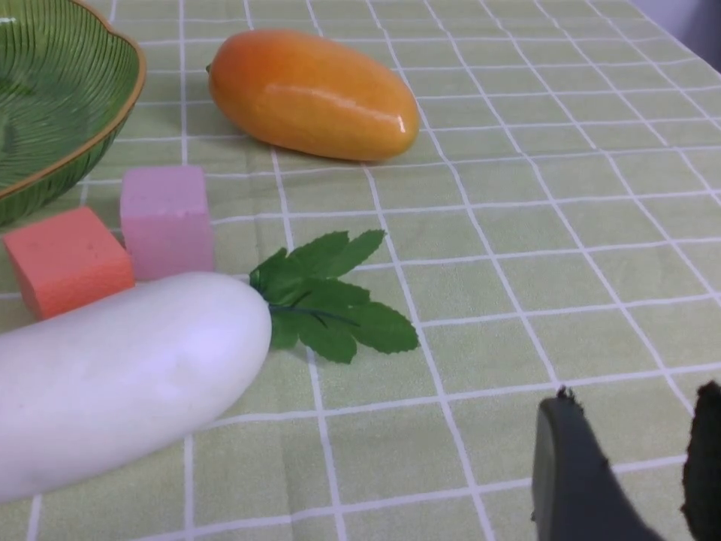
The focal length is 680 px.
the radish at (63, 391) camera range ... 198 mm
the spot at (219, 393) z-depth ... 230 mm
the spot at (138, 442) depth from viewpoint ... 220 mm
